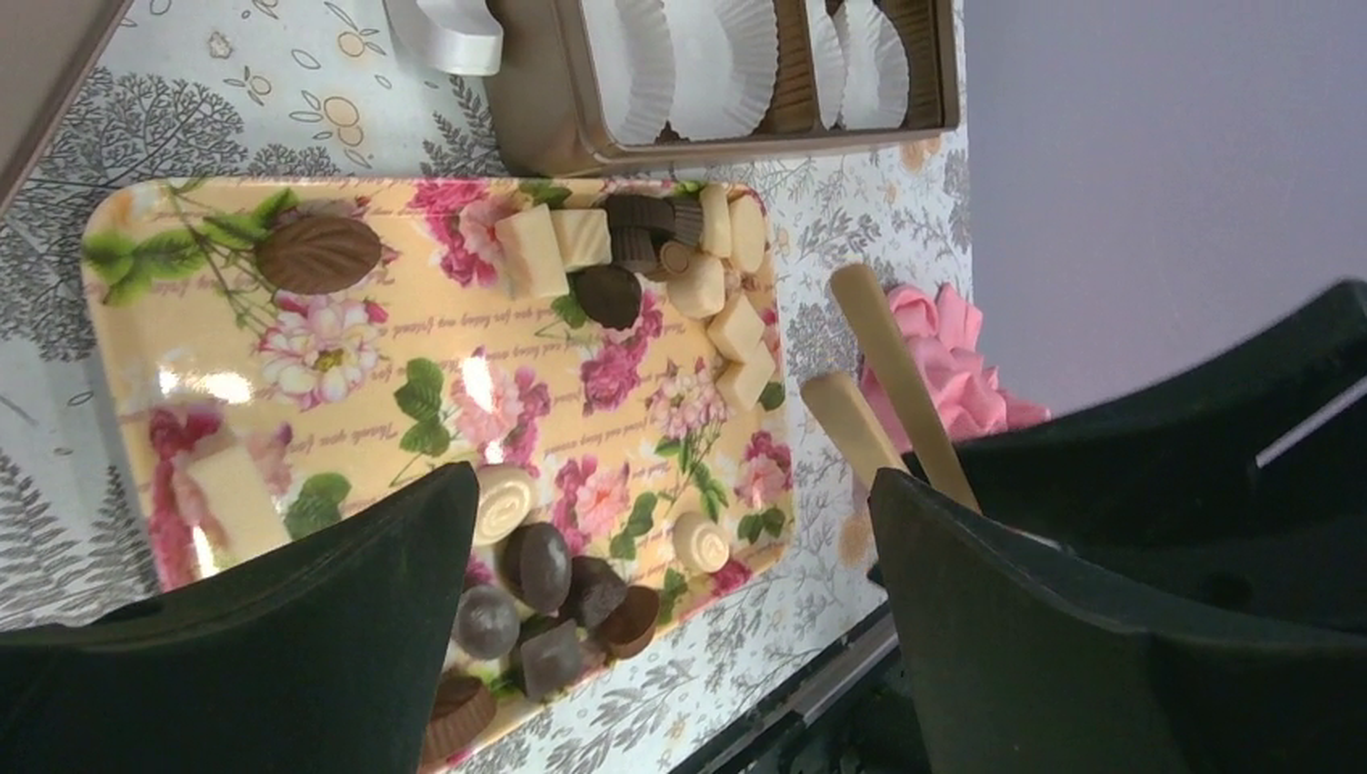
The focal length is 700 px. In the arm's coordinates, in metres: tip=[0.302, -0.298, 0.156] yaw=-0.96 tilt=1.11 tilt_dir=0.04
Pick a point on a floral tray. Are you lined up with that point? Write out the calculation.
Floral tray: at (334, 374)
Where the gripper would land if lowered straight down: (385, 441)
Offset right in the image ≈ -0.017 m
Offset up in the image ≈ 0.023 m
Image right, in the arm's axes = (cos(yaw), sin(yaw)) = (cos(-0.96), sin(-0.96)) = (0.574, -0.819)
Image up, in the arm's axes = (-sin(yaw), cos(yaw)) = (0.819, 0.574)
Move = offset right * image right + offset up * image up = -0.017 * (0.574, -0.819) + 0.023 * (0.819, 0.574) = (0.009, 0.027) m
Target = tip + move = (0.302, -0.298) + (0.009, 0.027) = (0.311, -0.271) m
Length of the move = sqrt(0.009^2 + 0.027^2) = 0.028 m
Lined up (within 0.02 m)? 0.028 >= 0.02, so no
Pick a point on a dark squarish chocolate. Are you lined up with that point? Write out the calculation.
Dark squarish chocolate: at (595, 581)
Where the gripper would land if lowered straight down: (385, 441)
Offset right in the image ≈ 0.086 m
Offset up in the image ≈ -0.065 m
Image right, in the arm's axes = (cos(yaw), sin(yaw)) = (cos(-0.96), sin(-0.96)) = (0.574, -0.819)
Image up, in the arm's axes = (-sin(yaw), cos(yaw)) = (0.819, 0.574)
Move = offset right * image right + offset up * image up = 0.086 * (0.574, -0.819) + (-0.065) * (0.819, 0.574) = (-0.004, -0.108) m
Target = tip + move = (0.302, -0.298) + (-0.004, -0.108) = (0.298, -0.406) m
Length of the move = sqrt((-0.004)^2 + (-0.108)^2) = 0.108 m
Lined up (within 0.02 m)? 0.108 >= 0.02, so no
